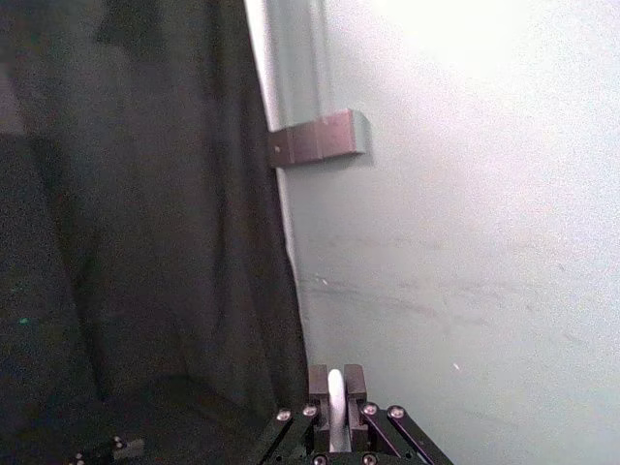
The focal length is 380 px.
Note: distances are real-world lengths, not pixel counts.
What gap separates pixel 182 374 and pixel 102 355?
0.193m

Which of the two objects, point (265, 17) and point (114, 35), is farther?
point (265, 17)

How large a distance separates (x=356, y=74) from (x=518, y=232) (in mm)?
445

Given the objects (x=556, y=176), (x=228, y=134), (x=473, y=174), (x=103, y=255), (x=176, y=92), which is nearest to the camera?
(x=556, y=176)

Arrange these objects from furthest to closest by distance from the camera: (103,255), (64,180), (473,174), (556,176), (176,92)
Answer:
(176,92) → (103,255) → (64,180) → (473,174) → (556,176)

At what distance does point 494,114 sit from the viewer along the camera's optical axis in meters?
0.628

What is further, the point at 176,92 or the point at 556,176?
the point at 176,92

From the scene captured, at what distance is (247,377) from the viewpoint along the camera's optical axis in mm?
1011

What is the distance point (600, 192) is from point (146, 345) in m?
0.940

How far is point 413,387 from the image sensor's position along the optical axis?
82.6 centimetres

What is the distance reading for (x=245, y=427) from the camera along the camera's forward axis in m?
0.682

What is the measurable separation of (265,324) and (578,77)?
825mm

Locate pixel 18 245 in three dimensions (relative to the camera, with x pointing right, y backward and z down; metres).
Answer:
(-0.562, -0.731, 0.025)

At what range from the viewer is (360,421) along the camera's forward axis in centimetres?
13.6

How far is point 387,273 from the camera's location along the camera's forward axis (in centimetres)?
82.5

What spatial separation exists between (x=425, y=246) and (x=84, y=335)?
0.746m

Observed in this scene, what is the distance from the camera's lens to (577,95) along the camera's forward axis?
0.548 meters

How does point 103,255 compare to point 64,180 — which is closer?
point 64,180

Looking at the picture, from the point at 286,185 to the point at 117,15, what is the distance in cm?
52.5

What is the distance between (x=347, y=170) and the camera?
851mm

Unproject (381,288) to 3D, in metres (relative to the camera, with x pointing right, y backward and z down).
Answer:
(0.158, -0.841, 0.122)

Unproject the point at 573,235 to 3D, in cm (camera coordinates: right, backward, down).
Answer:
(40.6, -58.2, 0.5)

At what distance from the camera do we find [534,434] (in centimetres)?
66.8
